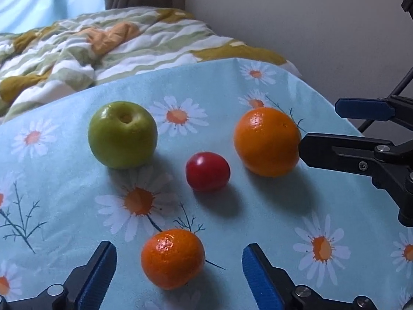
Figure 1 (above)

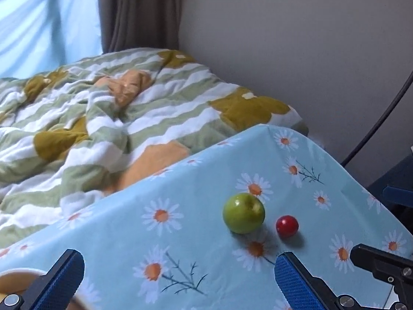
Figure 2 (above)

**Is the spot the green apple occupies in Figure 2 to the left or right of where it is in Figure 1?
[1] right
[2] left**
1

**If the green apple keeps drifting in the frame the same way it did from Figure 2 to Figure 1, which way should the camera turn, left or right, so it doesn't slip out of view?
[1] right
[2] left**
2

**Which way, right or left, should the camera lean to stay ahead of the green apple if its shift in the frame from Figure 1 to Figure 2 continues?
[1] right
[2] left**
1

